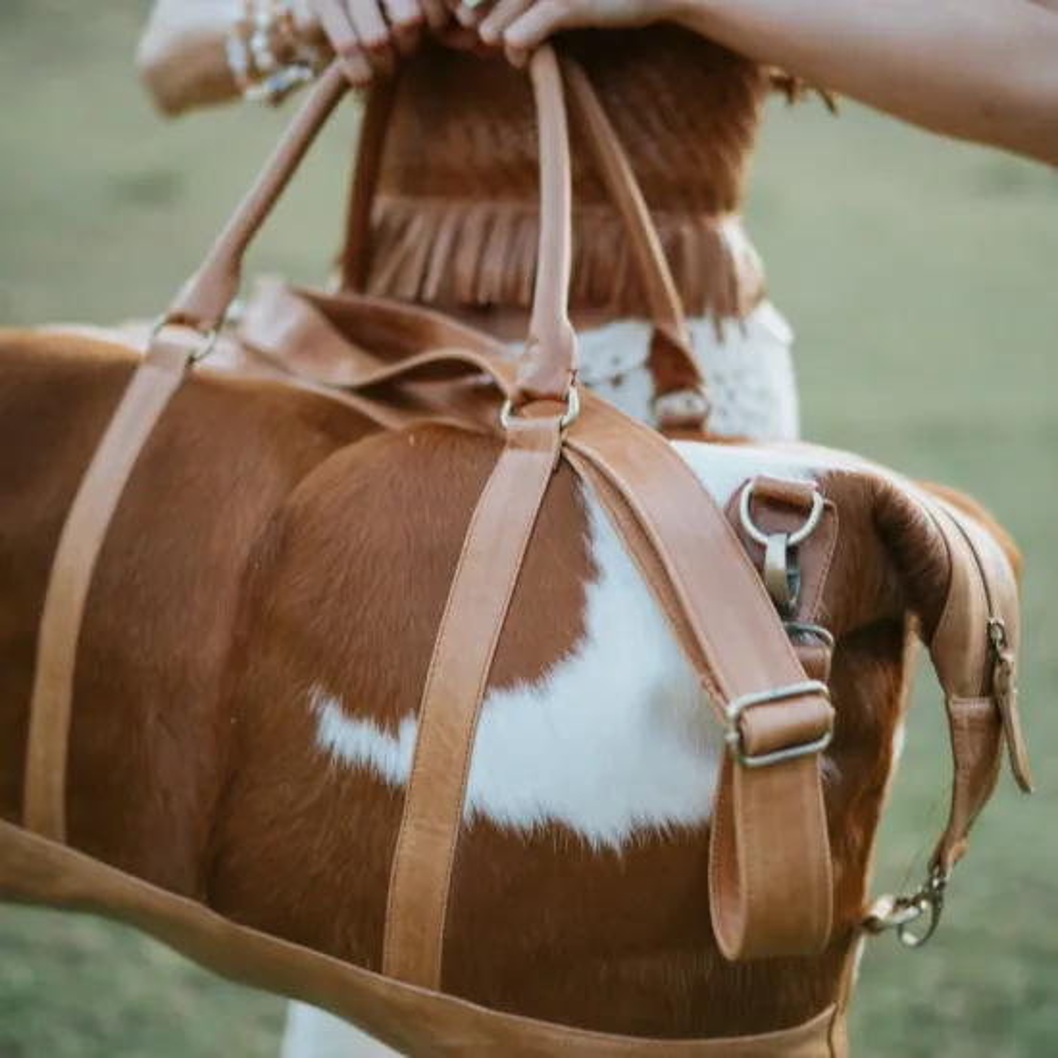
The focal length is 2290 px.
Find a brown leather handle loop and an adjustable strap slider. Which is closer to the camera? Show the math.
Brown leather handle loop: at (554, 233), depth ≈ 113.0 cm
Adjustable strap slider: at (780, 724), depth ≈ 98.9 cm
Comparison: 98.9 < 113.0
Closer to the camera: adjustable strap slider
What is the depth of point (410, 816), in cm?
105.9
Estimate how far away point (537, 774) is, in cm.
104.8
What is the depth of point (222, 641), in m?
1.116
